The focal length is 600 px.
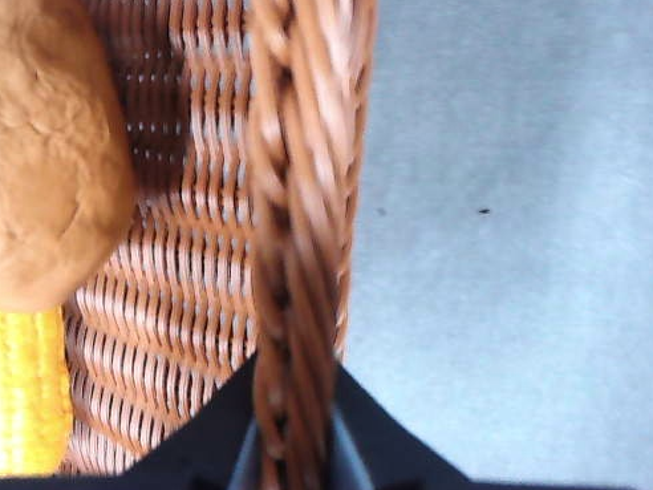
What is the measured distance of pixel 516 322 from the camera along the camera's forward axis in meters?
0.327

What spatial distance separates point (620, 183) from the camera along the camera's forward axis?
31.4 centimetres

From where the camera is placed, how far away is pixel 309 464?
0.335 ft

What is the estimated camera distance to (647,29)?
12.01 inches

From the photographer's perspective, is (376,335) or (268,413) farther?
(376,335)

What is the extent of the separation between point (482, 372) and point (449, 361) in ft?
0.060

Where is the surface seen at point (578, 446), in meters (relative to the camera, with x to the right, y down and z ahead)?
(0.134, 0.108, 0.328)

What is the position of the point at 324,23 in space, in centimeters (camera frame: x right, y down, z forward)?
(0.0, -3.2, 8.7)

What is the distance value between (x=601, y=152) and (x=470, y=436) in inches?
6.53

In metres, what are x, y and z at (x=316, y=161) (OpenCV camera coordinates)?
(-0.002, -0.013, 0.091)

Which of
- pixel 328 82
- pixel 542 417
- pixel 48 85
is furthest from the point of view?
pixel 542 417

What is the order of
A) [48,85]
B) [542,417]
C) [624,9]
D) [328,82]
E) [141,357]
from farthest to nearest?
[542,417], [624,9], [141,357], [48,85], [328,82]

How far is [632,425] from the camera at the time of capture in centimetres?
32.3

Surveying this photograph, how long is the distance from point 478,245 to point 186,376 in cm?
19.5

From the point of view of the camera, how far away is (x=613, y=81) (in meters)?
0.309

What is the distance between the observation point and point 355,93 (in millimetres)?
92

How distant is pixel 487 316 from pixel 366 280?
68 mm

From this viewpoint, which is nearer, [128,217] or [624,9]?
[128,217]

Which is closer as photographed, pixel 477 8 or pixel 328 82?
pixel 328 82

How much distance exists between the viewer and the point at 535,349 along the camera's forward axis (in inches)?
12.86

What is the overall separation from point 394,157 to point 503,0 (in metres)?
0.095

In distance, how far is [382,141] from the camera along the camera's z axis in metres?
0.329

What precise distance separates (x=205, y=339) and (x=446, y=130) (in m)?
0.198
